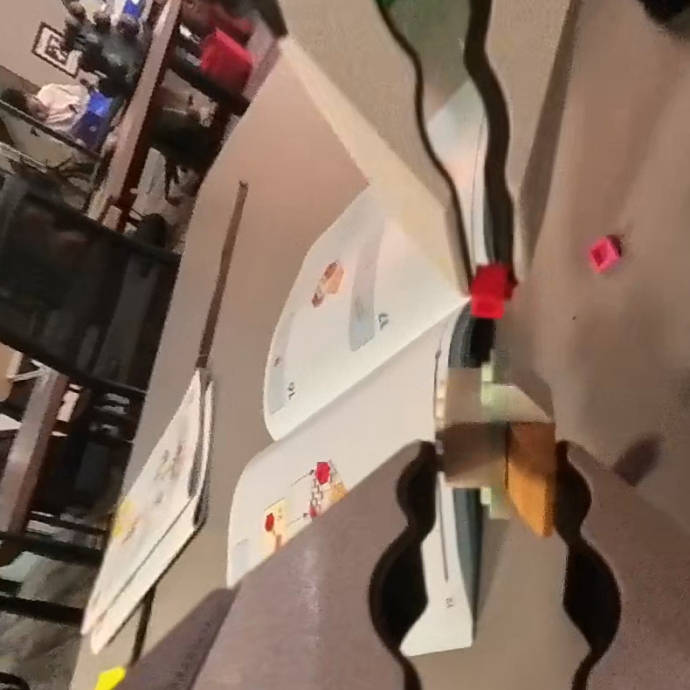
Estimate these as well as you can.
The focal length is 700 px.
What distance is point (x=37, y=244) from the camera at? roughly 85.9 inches
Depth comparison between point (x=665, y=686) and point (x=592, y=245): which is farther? point (x=592, y=245)
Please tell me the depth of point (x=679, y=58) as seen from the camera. roughly 8.4 inches
